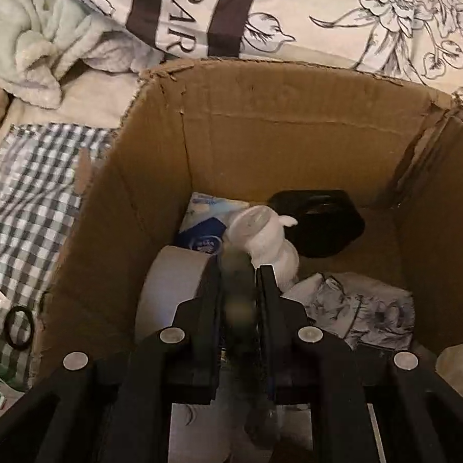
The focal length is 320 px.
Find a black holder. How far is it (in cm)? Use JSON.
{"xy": [321, 223], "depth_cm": 25.6}
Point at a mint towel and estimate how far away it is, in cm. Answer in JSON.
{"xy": [30, 34], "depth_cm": 32.6}
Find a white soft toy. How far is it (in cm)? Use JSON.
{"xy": [265, 239], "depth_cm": 21.2}
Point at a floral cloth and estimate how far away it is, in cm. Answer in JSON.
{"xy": [368, 306], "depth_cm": 18.6}
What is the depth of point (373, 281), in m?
0.19
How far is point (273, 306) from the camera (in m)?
0.09
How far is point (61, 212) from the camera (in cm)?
27.7
